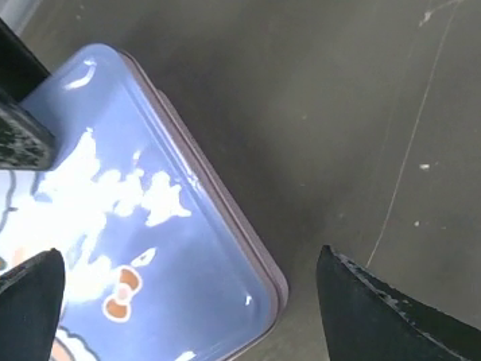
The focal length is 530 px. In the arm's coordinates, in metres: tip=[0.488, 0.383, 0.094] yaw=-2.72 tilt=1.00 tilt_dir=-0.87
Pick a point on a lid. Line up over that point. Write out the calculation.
Lid: pixel (174, 287)
Going straight down, the gripper lands at: (211, 259)
Error right in the image ≈ -0.012 m
Error up in the image ≈ -0.010 m
Image right, in the arm's axes = (cos(yaw), sin(yaw)) = (cos(-2.72), sin(-2.72)) = (-0.912, -0.409)
Image up, in the arm's axes = (-sin(yaw), cos(yaw)) = (0.409, -0.912)
Move = error right · image right + error up · image up = -0.012 · (-0.912, -0.409) + (-0.010) · (0.409, -0.912) = (0.007, 0.014) m
Goal = tip + move = (0.488, 0.383) + (0.007, 0.014) = (0.495, 0.397) m
Distance to move = √(0.007² + 0.014²) = 0.016 m
Lined up already (within 0.02 m)? 0.016 < 0.02, so yes
